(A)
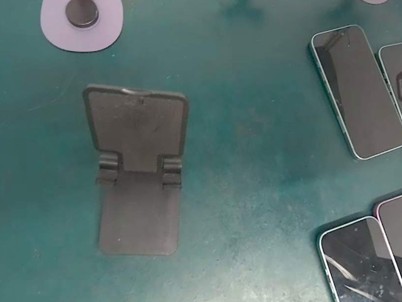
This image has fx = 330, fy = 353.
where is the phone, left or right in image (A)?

right

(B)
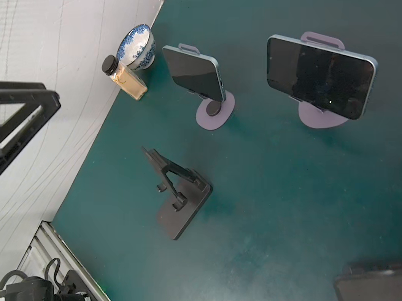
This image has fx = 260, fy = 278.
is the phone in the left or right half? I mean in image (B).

right

